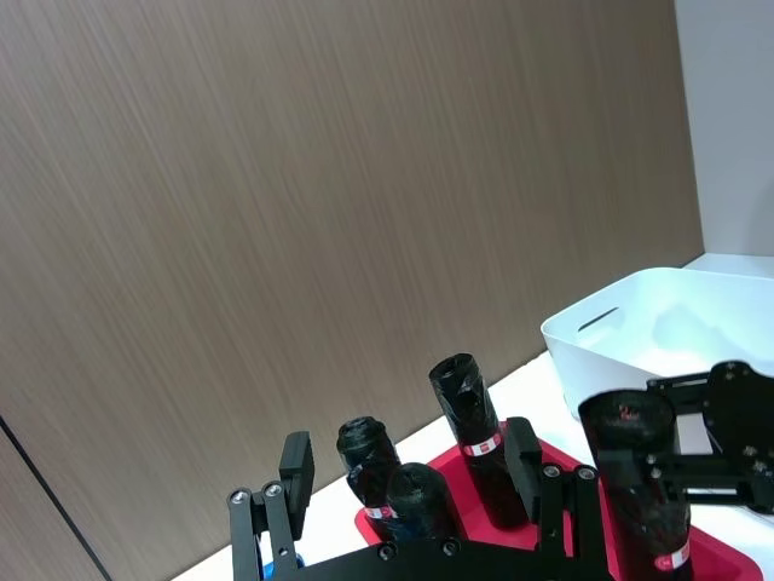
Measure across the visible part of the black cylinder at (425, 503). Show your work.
Actual span ≈ 3.7 cm
Edges: (395, 512), (452, 496)
Apparent span = √((452 - 395)² + (512 - 496)²) = 59 px
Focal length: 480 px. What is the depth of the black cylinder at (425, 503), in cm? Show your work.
Distance from the camera = focal length × actual span / apparent span = 480 × 3.7 / 59 = 30.1 cm
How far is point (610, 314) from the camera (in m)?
0.576
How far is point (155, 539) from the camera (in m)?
0.499
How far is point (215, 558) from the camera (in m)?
0.523
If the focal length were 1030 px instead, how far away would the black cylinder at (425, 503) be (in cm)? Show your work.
Distance from the camera = focal length × actual span / apparent span = 1030 × 3.7 / 59 = 64.6 cm
